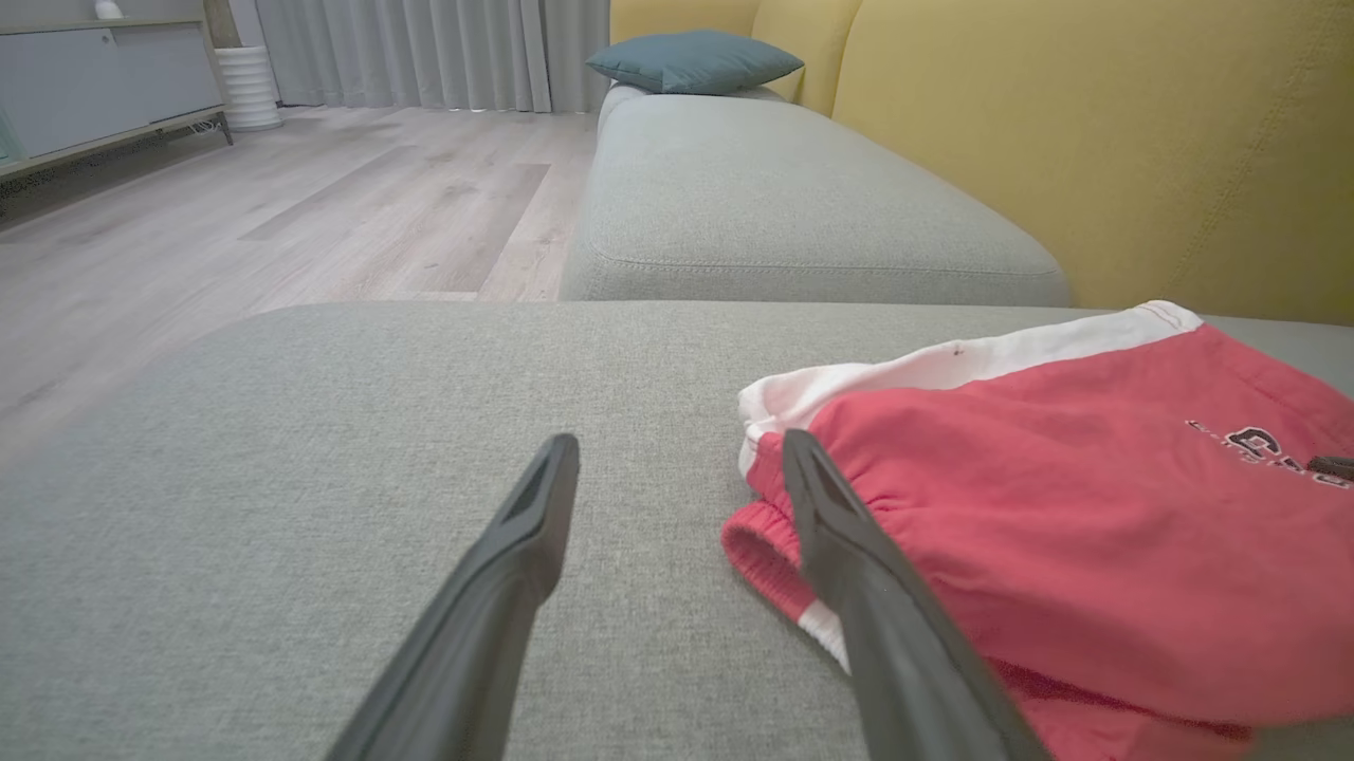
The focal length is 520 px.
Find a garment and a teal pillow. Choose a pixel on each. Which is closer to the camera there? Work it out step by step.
Garment: pixel (1059, 529), depth ≈ 12.6 cm
Teal pillow: pixel (693, 58), depth ≈ 138.9 cm
Compare the depths: 12.6 < 138.9
Closer: garment
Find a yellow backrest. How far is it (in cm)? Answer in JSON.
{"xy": [1110, 138], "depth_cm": 54.5}
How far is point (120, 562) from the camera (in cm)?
16.8
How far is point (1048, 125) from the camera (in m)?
0.632
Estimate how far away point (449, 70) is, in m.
3.050
